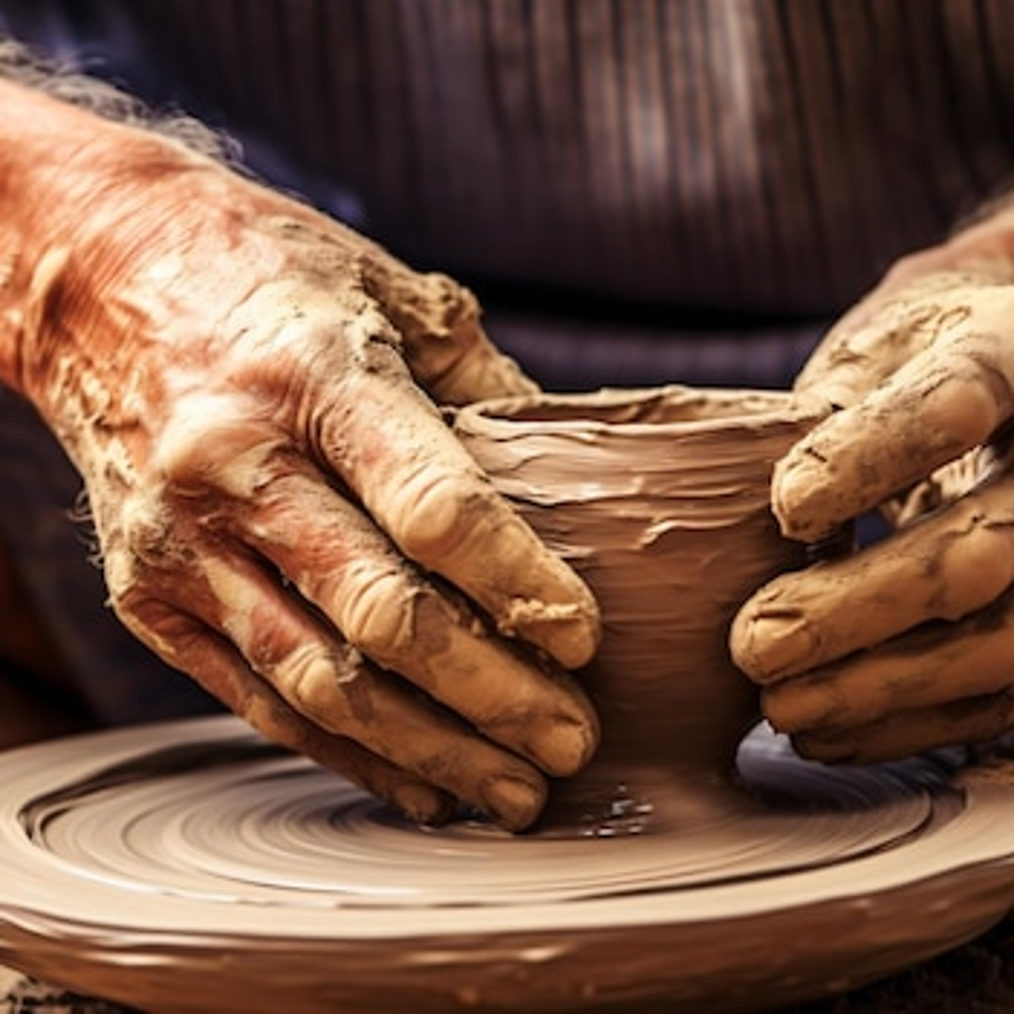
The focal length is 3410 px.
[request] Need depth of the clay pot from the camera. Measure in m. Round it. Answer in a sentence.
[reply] The camera is separated from the clay pot by 0.82 metres.
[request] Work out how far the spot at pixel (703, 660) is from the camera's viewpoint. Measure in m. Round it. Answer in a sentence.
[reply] The distance between the lens and the spot at pixel (703, 660) is 0.83 metres.
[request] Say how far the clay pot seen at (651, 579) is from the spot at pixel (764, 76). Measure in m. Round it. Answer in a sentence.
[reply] The vector from the clay pot seen at (651, 579) to the spot at pixel (764, 76) has a length of 0.34 metres.
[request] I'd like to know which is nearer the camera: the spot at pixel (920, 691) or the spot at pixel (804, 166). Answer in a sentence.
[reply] Between the spot at pixel (920, 691) and the spot at pixel (804, 166), the one that comes first in depth is the spot at pixel (920, 691).
